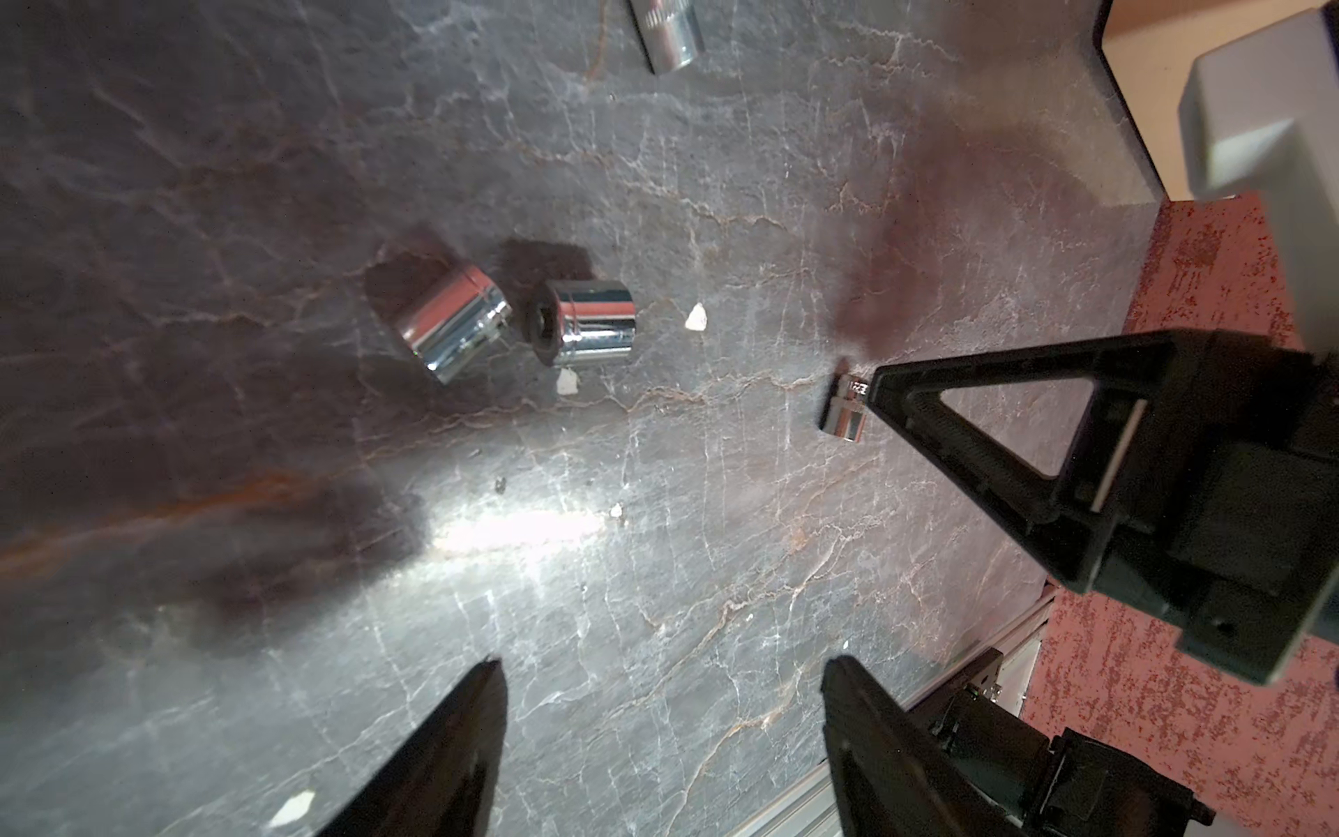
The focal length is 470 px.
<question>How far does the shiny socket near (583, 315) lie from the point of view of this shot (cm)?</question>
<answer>10.9 centimetres.</answer>
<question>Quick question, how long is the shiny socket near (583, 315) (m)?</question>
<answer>0.026 metres.</answer>
